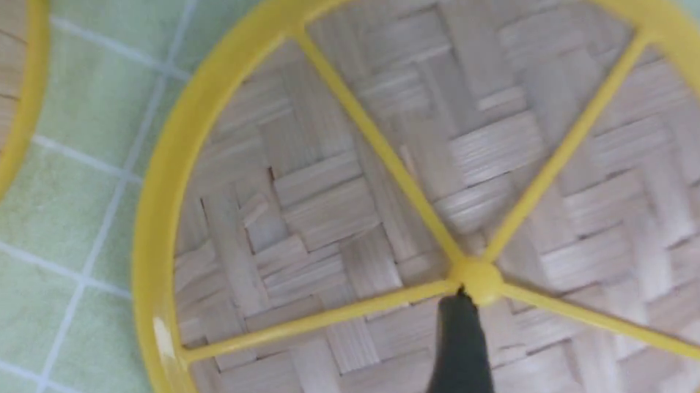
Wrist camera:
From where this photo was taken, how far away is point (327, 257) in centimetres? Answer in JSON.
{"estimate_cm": 23.2}
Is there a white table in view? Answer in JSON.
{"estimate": false}
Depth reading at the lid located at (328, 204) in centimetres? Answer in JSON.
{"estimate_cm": 23.2}
